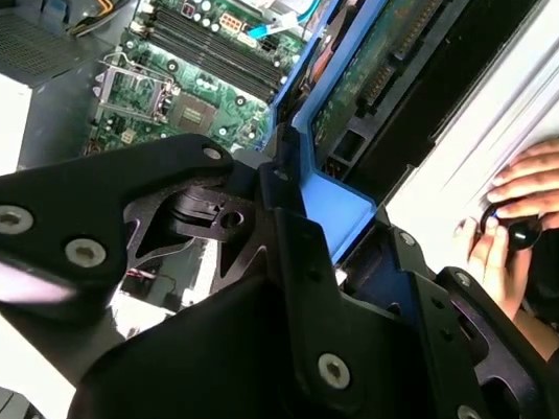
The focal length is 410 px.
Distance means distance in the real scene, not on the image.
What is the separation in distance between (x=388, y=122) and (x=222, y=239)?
63 millimetres

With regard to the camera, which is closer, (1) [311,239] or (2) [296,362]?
(2) [296,362]

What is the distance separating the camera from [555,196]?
43.0 cm

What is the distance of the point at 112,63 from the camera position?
0.398 m

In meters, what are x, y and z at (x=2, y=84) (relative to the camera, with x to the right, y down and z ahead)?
(-0.189, -0.086, 0.283)

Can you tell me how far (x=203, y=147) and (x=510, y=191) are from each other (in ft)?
1.460

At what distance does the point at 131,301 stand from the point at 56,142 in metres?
0.158

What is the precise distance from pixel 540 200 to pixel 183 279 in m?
0.387

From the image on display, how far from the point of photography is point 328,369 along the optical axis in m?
0.068

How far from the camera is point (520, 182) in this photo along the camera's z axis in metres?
0.448

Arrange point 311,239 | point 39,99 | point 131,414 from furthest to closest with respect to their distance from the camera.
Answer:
point 39,99 > point 311,239 > point 131,414

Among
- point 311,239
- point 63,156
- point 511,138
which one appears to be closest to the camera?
point 311,239

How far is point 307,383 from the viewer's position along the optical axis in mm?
62

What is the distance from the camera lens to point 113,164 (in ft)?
0.293

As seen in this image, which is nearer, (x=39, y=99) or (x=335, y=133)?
(x=335, y=133)

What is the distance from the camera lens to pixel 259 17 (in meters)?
0.387

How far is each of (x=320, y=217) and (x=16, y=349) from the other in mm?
90

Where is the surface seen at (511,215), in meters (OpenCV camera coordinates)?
(0.261, 0.007, 0.455)

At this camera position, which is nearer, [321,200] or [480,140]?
[321,200]

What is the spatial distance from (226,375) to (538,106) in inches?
19.21

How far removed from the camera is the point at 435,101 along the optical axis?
12.1cm

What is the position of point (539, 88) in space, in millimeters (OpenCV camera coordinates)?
(276, -129, 423)

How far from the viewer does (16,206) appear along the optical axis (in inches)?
2.76
